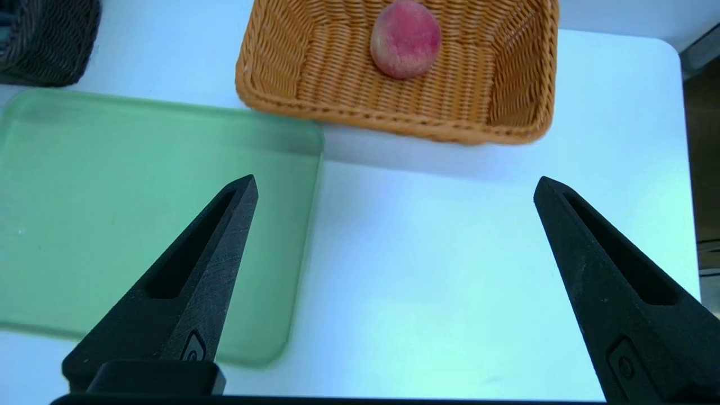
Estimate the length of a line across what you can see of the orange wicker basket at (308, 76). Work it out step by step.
True span ≈ 30.1 cm
Edges: (235, 72), (554, 72)
Span in the image = 554 − 235 = 319 px
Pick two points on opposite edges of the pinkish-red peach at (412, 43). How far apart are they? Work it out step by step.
True span ≈ 7.3 cm
Edges: (374, 24), (436, 55)
Span in the image = √((436 − 374)² + (55 − 24)²) = 69 px
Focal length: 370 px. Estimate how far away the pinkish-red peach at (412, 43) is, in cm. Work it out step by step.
Distance = focal length × true span / span in the image = 370 × 7.3 / 69 = 39.1 cm
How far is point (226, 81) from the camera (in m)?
0.440
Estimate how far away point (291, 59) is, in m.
0.416
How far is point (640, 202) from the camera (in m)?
0.393
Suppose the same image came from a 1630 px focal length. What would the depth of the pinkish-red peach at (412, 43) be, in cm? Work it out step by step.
Distance = focal length × true span / span in the image = 1630 × 7.3 / 69 = 172.4 cm
